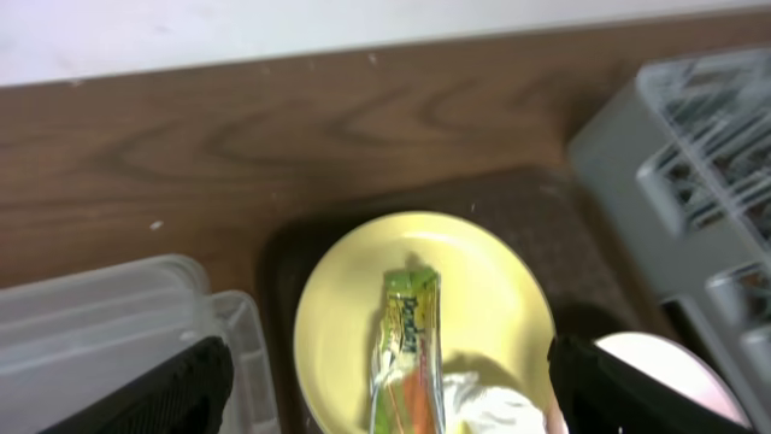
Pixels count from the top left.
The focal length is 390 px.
[request] Would moving the gripper 30 cm in its pointing direction leave it still before the plate at <496, 315>?
[reply] no
[request] What left-right shift would put the TCP in line with the plate at <496, 315>? Round it.
[reply] right: 8 cm
